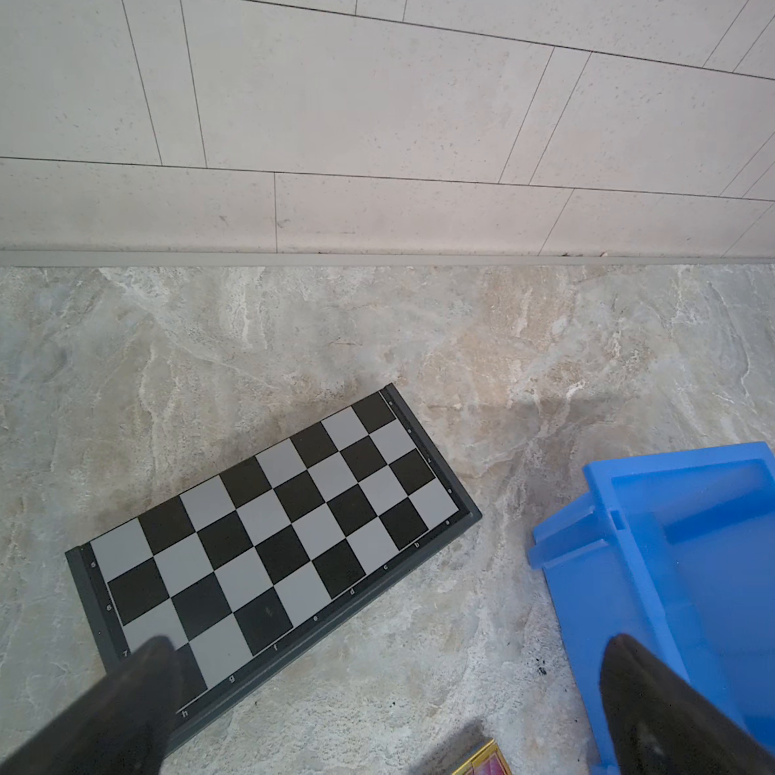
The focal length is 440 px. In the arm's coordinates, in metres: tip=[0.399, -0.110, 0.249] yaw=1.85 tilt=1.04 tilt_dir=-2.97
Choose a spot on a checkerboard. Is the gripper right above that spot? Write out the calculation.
Checkerboard: at (236, 570)
Where the gripper would land: (320, 684)
Offset right in the picture ≈ -0.060 m
Offset up in the picture ≈ 0.057 m
Picture right, in the arm's axes = (cos(yaw), sin(yaw)) = (cos(1.85), sin(1.85)) = (-0.276, 0.961)
Picture up, in the arm's axes = (-sin(yaw), cos(yaw)) = (-0.961, -0.276)
Move = offset right · picture right + offset up · picture up = -0.060 · (-0.276, 0.961) + 0.057 · (-0.961, -0.276) = (-0.038, -0.073) m
Target = tip + move = (0.399, -0.110) + (-0.038, -0.073) = (0.361, -0.183) m
Length of the move = √((-0.038)² + (-0.073)²) = 0.082 m
Lined up (within 0.02 m)? 0.082 ≥ 0.02, so no
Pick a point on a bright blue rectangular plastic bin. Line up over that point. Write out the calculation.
Bright blue rectangular plastic bin: at (688, 559)
Where the gripper would land: (320, 684)
Offset right in the picture ≈ 0.298 m
Offset up in the picture ≈ 0.081 m
Picture right, in the arm's axes = (cos(yaw), sin(yaw)) = (cos(1.85), sin(1.85)) = (-0.276, 0.961)
Picture up, in the arm's axes = (-sin(yaw), cos(yaw)) = (-0.961, -0.276)
Move = offset right · picture right + offset up · picture up = 0.298 · (-0.276, 0.961) + 0.081 · (-0.961, -0.276) = (-0.160, 0.264) m
Target = tip + move = (0.399, -0.110) + (-0.160, 0.264) = (0.239, 0.154) m
Length of the move = √((-0.160)² + 0.264²) = 0.309 m
Lined up already (within 0.02 m)? 0.309 ≥ 0.02, so no
